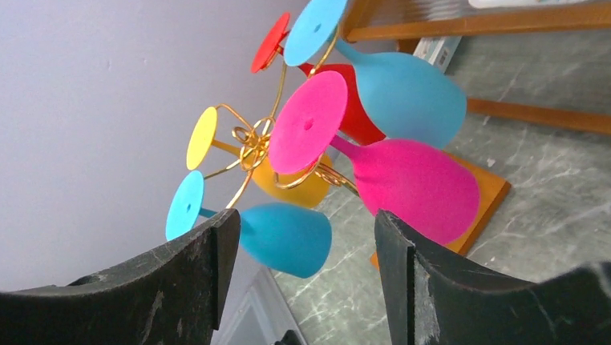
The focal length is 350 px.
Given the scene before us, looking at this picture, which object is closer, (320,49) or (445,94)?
(320,49)

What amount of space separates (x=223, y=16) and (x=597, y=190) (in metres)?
0.58

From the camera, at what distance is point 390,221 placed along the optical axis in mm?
122

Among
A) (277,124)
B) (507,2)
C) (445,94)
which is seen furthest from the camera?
(507,2)

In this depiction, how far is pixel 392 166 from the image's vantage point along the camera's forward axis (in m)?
0.25

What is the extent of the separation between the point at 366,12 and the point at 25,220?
66.7 centimetres

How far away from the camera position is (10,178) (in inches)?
22.05

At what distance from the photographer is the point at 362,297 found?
0.57m

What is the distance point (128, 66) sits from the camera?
559mm

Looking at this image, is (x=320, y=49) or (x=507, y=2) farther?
(x=507, y=2)

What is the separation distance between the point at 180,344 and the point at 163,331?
1.2 cm

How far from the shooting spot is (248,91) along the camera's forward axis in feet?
2.12

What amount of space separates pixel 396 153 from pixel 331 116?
6.9 cm

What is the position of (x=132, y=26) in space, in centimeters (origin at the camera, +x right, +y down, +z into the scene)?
(-26.4, -22.4, 54.0)

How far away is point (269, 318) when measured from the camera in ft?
2.44

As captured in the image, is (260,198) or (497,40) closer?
(497,40)

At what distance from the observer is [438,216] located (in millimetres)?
270

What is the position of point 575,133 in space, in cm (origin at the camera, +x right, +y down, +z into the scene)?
(32.7, -4.8, 40.4)

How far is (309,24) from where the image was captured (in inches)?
11.29

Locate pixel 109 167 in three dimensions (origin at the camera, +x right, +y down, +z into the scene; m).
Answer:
(-0.335, -0.008, 0.607)

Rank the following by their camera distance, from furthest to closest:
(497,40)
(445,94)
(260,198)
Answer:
(260,198), (497,40), (445,94)

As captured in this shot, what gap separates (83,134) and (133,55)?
15.1 centimetres

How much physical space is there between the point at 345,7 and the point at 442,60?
38.1cm
